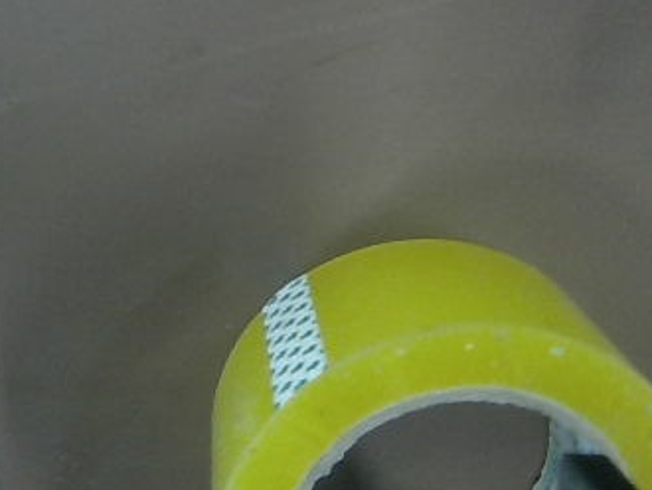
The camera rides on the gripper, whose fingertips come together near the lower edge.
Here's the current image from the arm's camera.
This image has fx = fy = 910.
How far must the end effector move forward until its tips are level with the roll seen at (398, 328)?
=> Still 3.4 cm.
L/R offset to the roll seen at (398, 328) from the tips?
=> Maybe 2.9 cm right.
